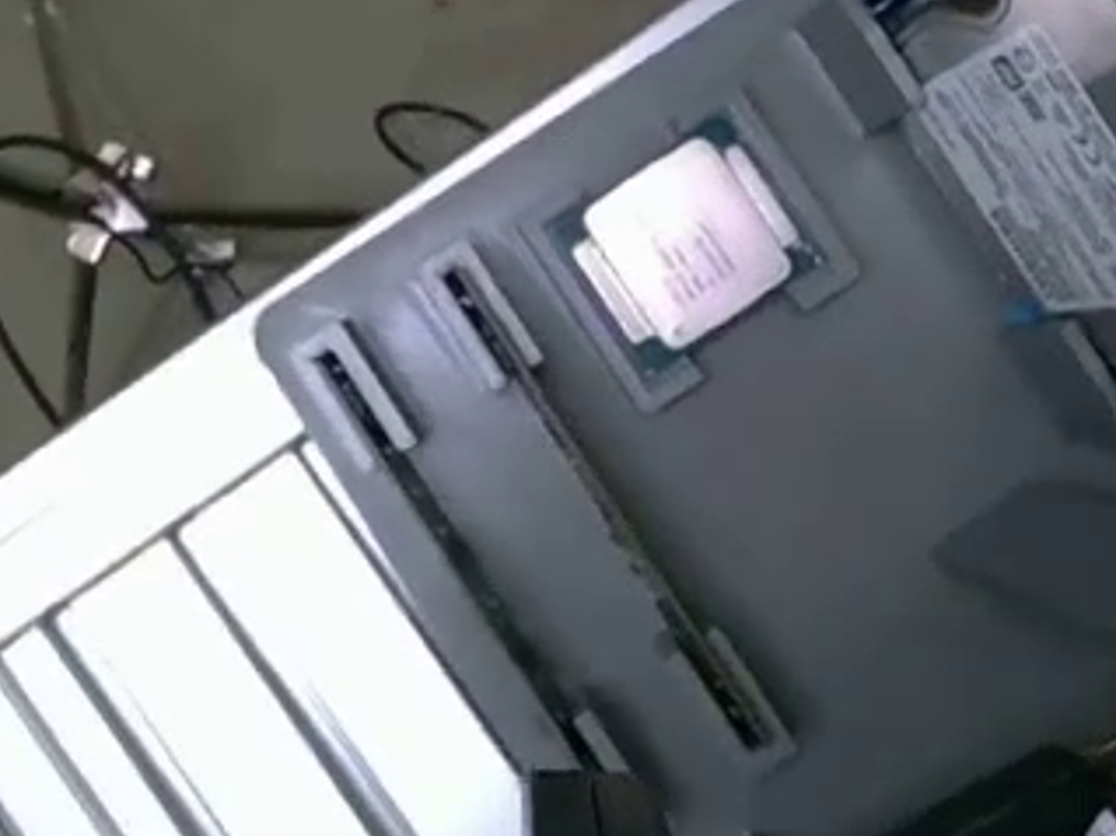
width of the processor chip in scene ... 49 millimeters
